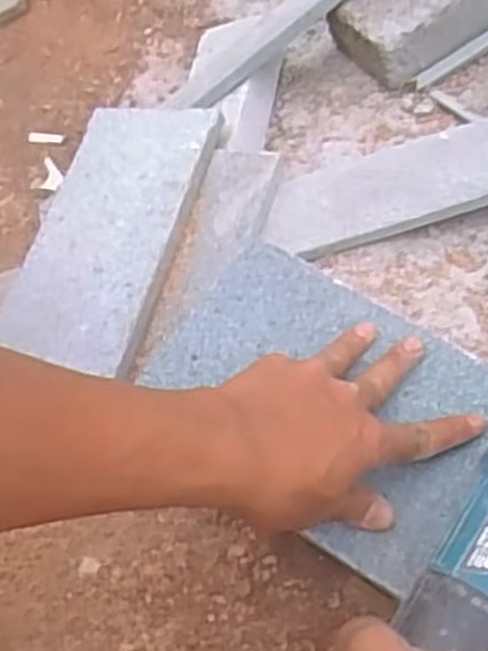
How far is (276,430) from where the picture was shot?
0.416m

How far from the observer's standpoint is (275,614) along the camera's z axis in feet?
1.729

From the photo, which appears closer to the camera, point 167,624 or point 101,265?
point 167,624

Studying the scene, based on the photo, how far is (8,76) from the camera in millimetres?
956

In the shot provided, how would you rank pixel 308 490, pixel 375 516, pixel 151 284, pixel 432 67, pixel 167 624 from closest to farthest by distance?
pixel 308 490, pixel 375 516, pixel 167 624, pixel 151 284, pixel 432 67

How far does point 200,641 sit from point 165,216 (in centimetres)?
32.8

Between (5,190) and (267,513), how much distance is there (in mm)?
559

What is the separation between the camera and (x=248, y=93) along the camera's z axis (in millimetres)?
770

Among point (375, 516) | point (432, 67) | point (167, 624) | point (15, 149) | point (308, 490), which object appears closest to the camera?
point (308, 490)

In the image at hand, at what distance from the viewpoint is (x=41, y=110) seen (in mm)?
905

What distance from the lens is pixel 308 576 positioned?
533mm

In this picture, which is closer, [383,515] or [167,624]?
[383,515]

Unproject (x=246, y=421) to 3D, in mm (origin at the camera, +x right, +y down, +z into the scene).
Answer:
(2, 46, 407)

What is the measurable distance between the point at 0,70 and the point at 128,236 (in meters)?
0.383

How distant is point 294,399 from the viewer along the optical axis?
43.6 cm

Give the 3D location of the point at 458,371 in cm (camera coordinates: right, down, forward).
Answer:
(13.3, 2.9, 51.6)

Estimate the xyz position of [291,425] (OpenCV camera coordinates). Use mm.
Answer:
(24, 50, 422)

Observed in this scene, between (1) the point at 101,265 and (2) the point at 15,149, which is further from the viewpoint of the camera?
(2) the point at 15,149

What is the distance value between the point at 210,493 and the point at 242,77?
1.604ft

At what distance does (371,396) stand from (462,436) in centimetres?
5.8

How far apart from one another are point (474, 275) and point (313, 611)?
0.899 ft

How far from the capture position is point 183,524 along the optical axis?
575 millimetres

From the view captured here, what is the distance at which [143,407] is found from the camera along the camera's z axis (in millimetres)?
365
